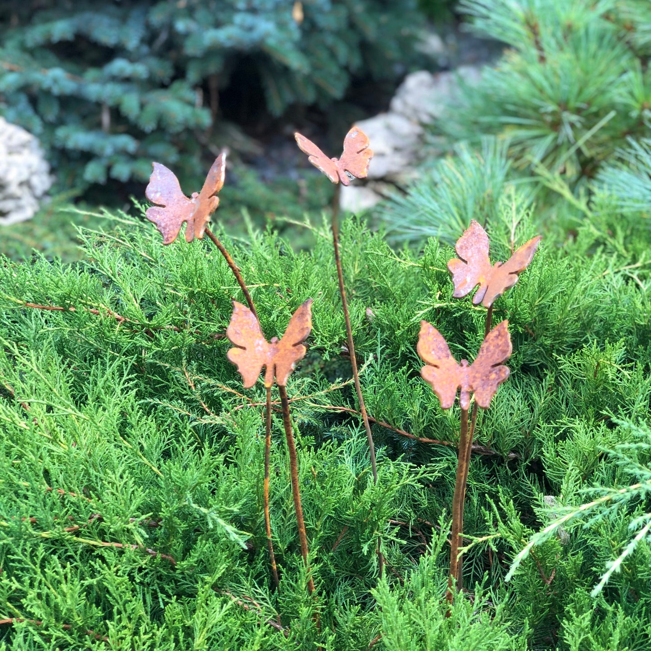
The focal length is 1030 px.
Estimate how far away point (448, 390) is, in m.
0.728
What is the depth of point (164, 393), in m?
0.967
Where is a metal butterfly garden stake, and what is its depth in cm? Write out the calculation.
Pixel: (346, 172)
Endpoints: (346, 136), (382, 566)
Size in the image = √((382 − 346)² + (566 − 136)²) = 432 px
Physical size ≈ 33.2 cm
Distance = focal length × physical size ÷ size in the image = 1030 × 33.2 ÷ 432 = 79.2 cm
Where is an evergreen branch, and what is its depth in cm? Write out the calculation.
Pixel: (413, 437)
Endpoints: (310, 404), (519, 457)
Size in the image = √((519 − 310)² + (457 − 404)²) = 216 px
Physical size ≈ 19.4 cm
Distance = focal length × physical size ÷ size in the image = 1030 × 19.4 ÷ 216 = 92.5 cm
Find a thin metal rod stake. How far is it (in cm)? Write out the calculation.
Pixel: (352, 355)
Endpoints: (335, 192), (381, 576)
Size in the image = √((381 − 335)² + (576 − 192)²) = 387 px
Physical size ≈ 30.6 cm
Distance = focal length × physical size ÷ size in the image = 1030 × 30.6 ÷ 387 = 81.4 cm
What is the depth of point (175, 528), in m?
0.796
